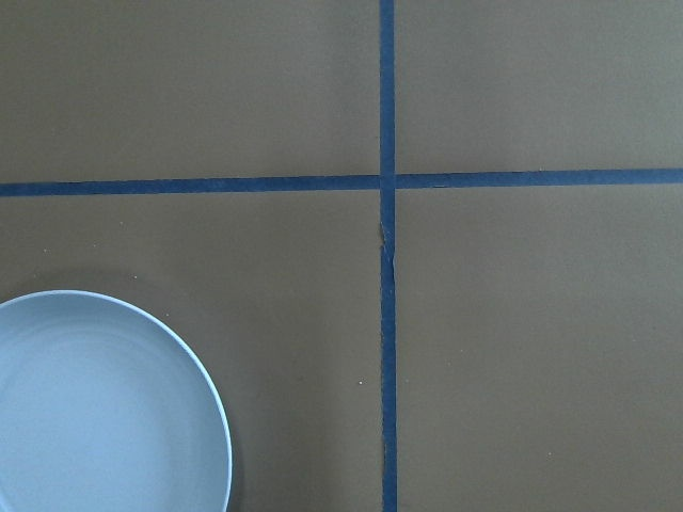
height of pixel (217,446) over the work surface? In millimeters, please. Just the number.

16

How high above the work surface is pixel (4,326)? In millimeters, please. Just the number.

22

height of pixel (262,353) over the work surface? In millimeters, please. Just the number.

0

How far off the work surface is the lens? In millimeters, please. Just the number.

346

